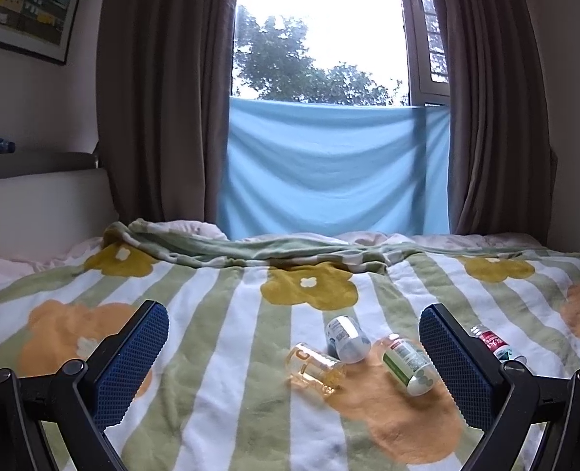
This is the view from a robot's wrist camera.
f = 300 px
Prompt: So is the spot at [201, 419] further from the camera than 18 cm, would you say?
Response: yes

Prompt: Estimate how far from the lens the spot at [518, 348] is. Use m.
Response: 0.426 m

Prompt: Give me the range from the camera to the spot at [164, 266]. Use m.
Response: 0.798 m

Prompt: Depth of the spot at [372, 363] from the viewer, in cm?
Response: 47.8 cm

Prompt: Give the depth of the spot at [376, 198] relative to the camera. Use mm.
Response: 1329 mm

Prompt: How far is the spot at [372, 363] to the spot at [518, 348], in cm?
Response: 30.2 cm

